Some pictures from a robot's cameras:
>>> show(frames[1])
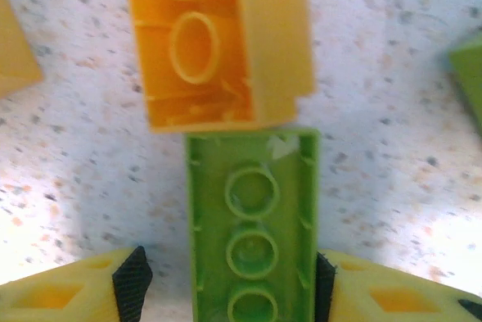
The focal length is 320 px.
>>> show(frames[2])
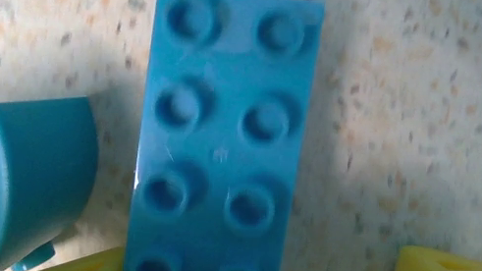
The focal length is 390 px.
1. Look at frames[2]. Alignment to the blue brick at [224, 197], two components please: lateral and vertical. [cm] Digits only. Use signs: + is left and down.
[0.9, -2.6]
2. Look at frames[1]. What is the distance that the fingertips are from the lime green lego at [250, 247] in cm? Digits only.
1.4
